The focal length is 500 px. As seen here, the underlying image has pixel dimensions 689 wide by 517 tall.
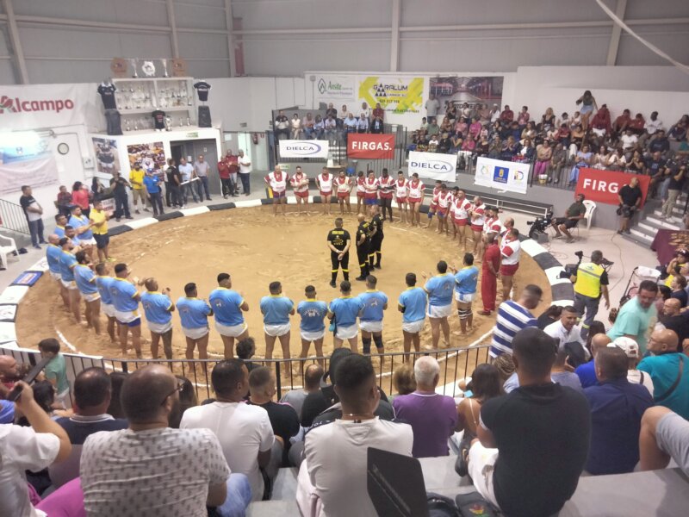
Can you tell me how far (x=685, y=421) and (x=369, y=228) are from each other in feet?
28.8

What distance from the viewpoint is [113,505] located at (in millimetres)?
2307

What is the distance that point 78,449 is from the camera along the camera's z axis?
3340 mm

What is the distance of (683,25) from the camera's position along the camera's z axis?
17.7 meters

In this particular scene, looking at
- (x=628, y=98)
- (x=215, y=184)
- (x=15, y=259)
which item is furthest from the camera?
(x=215, y=184)

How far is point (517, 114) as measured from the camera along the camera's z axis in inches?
804

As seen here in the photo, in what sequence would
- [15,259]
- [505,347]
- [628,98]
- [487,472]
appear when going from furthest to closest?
[628,98] → [15,259] → [505,347] → [487,472]

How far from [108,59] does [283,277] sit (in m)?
15.3

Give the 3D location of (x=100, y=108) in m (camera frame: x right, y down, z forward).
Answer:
(-8.82, -5.43, 17.97)

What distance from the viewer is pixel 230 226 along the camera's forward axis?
1614cm

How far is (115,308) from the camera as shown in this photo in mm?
8672

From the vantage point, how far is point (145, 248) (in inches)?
560

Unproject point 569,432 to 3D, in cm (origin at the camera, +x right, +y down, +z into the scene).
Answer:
(113, 88, 250)

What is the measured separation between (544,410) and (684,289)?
6514 mm

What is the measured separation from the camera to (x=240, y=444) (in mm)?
3527

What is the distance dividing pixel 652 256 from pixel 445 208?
212 inches

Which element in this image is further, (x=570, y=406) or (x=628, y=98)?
(x=628, y=98)

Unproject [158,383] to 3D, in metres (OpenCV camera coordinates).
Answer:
(-0.93, 0.63, 2.49)

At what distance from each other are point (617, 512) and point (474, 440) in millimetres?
935

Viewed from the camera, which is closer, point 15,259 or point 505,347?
point 505,347

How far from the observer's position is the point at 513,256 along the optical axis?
34.2 feet

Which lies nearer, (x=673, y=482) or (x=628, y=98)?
(x=673, y=482)

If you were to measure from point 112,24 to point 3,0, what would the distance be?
4.53 metres
